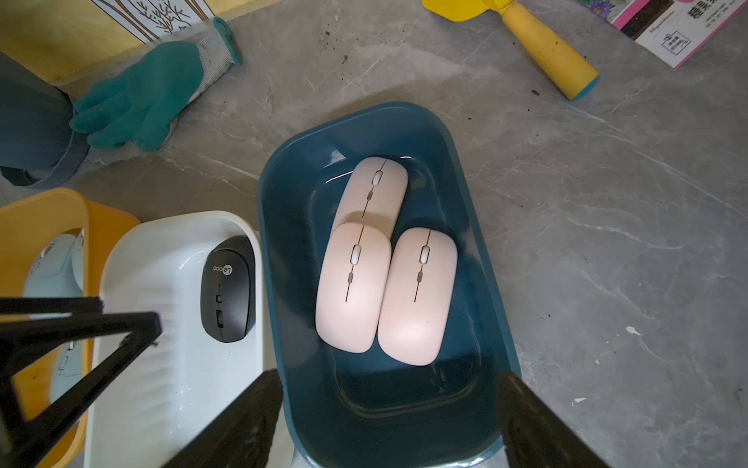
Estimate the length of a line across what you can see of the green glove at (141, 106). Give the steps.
True size ≈ 21.8 cm
Endpoints: (87, 142), (234, 47)
Size in pixels = sqrt((234 - 87)^2 + (142 - 47)^2) = 175 px
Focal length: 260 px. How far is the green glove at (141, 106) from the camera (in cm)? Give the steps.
Distance = focal length * true size / size in pixels = 260 * 21.8 / 175 = 32.4 cm
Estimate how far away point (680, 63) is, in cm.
23.5
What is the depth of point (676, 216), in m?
0.219
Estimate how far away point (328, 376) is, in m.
0.239
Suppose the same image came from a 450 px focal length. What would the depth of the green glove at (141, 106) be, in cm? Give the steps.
Distance = focal length * true size / size in pixels = 450 * 21.8 / 175 = 56.1 cm
